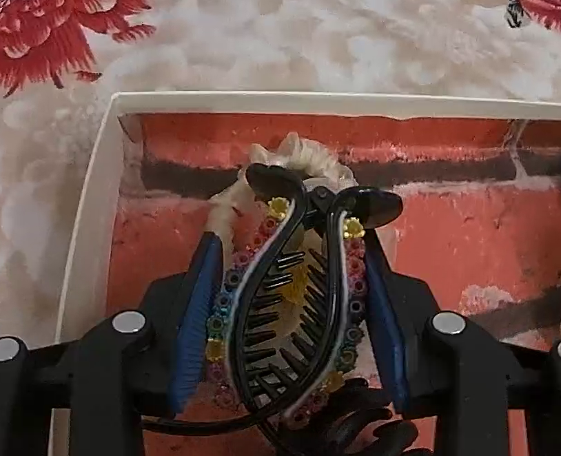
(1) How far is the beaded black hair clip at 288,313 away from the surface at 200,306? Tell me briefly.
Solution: Straight line: 26 mm.
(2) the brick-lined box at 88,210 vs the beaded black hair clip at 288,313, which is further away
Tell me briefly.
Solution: The brick-lined box is farther.
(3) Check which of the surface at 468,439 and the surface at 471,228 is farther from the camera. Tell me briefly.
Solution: That would be the surface at 471,228.
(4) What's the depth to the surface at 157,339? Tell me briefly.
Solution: 83 mm from the camera.
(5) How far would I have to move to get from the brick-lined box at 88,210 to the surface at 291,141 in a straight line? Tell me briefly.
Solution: I get 82 mm.
